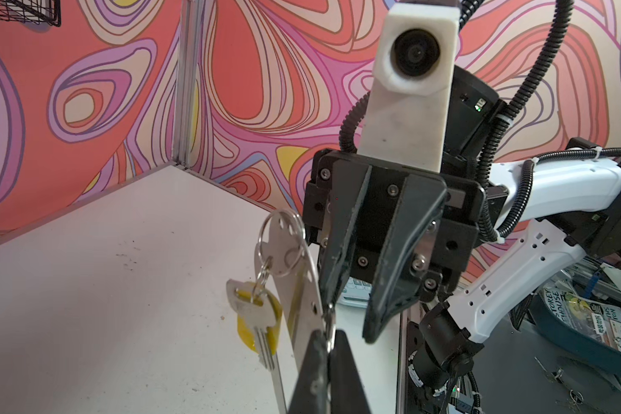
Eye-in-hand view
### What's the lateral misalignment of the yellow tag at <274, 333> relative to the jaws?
left by 1 in

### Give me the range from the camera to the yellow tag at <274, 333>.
6 in

